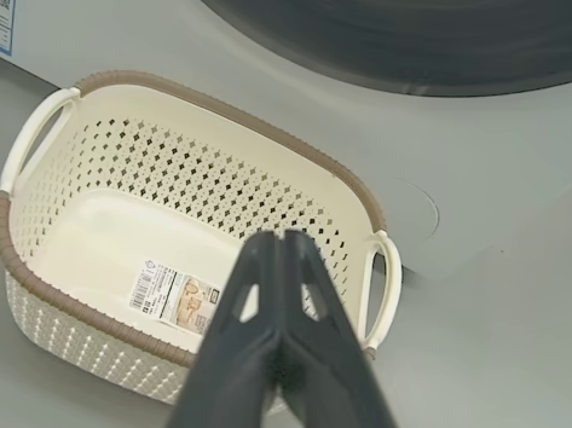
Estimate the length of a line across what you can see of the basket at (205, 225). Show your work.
Actual span ≈ 24.6 cm
Edges: (131, 390), (254, 119)
Apparent span = √((254 − 131)² + (390 − 119)²) = 298 px
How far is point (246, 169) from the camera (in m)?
0.56
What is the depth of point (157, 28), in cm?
52.8
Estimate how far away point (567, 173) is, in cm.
51.7
